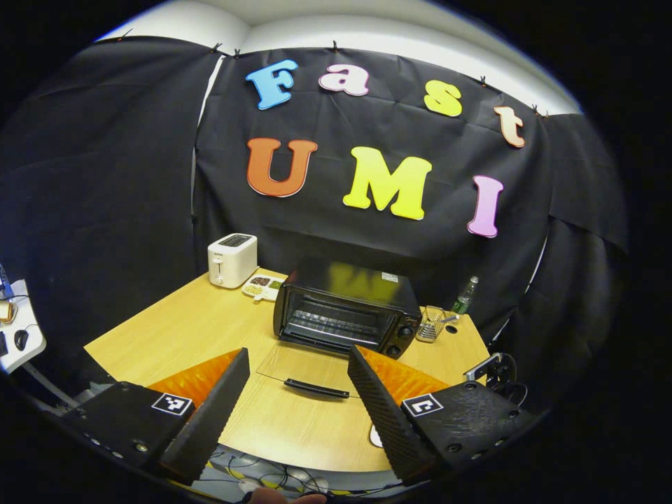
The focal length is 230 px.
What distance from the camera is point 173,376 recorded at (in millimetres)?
77

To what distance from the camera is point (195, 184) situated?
32.02 inches

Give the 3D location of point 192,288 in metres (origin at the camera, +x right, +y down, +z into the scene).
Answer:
(-0.470, 0.137, 0.617)

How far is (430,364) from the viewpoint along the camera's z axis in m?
0.489

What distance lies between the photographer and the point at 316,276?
20.34 inches

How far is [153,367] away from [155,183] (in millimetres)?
762

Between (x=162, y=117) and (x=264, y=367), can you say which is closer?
(x=264, y=367)

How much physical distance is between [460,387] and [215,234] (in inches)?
41.30

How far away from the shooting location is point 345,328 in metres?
0.530

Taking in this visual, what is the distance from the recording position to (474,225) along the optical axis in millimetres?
786

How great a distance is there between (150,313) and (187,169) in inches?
27.48

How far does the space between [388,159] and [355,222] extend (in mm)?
309

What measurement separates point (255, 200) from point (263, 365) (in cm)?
71.6

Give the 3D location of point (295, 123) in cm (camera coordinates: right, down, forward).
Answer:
(-14.3, -59.8, 76.3)

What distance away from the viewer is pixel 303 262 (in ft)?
1.915

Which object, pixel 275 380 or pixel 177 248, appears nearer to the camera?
pixel 275 380

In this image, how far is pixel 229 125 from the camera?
0.746 m

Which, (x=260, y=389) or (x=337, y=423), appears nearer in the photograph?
(x=337, y=423)

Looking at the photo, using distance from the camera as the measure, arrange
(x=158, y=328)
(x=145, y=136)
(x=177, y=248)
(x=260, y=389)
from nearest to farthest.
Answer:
(x=260, y=389) < (x=158, y=328) < (x=145, y=136) < (x=177, y=248)

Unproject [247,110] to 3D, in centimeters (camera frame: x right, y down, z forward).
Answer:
(-35.8, -71.9, 74.0)

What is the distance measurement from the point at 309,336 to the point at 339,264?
229 mm

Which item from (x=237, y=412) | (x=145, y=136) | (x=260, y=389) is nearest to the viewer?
(x=237, y=412)

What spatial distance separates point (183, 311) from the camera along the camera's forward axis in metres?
0.502
